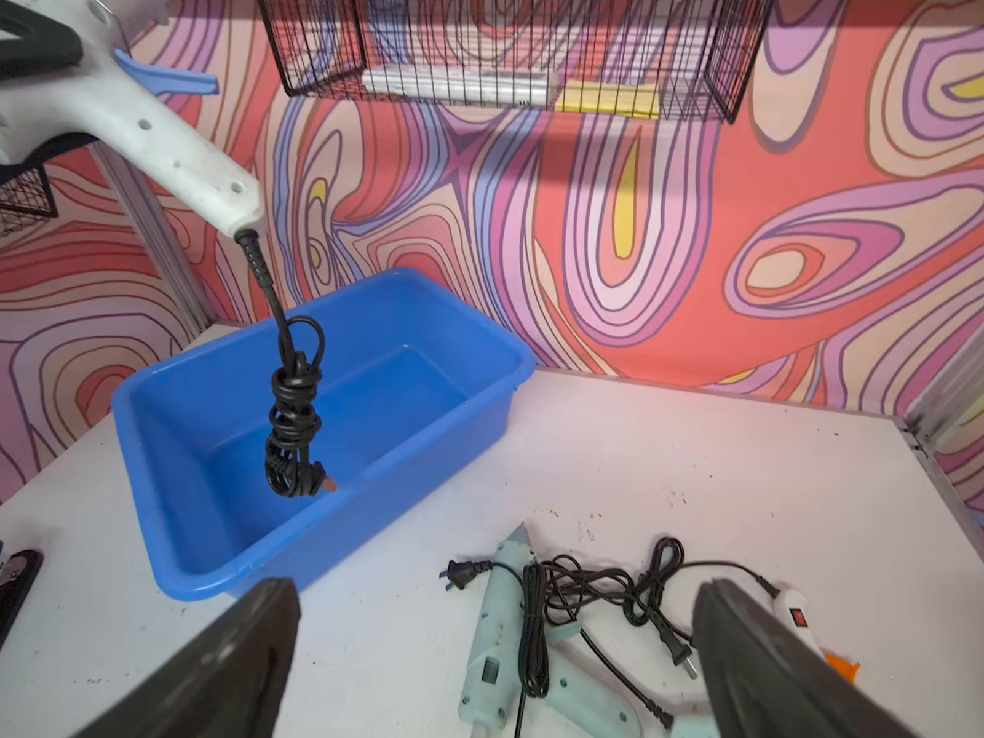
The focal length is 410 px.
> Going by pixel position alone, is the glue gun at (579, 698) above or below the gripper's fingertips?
below
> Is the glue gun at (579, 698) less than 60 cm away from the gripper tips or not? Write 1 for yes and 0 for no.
1
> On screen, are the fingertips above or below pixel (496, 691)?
above
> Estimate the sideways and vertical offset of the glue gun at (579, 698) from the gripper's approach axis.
right 6.2 cm, then down 29.6 cm
